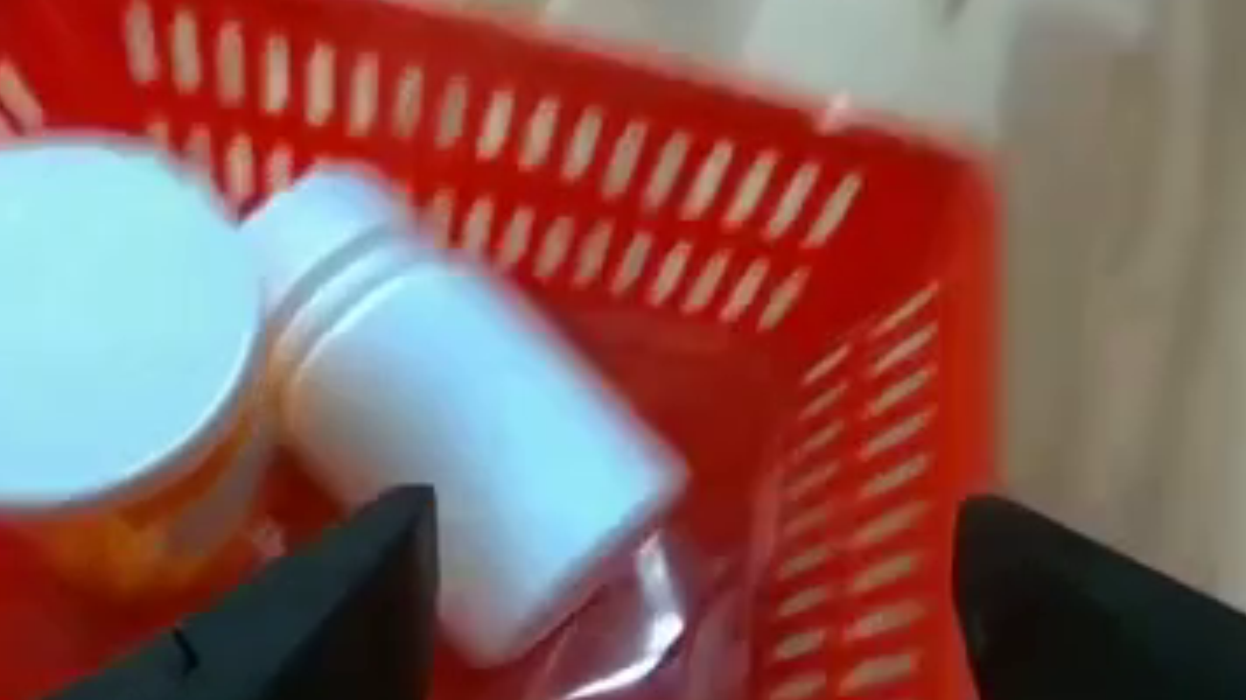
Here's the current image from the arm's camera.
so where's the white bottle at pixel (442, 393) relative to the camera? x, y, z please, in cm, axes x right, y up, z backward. [-2.3, -0.5, -15.7]
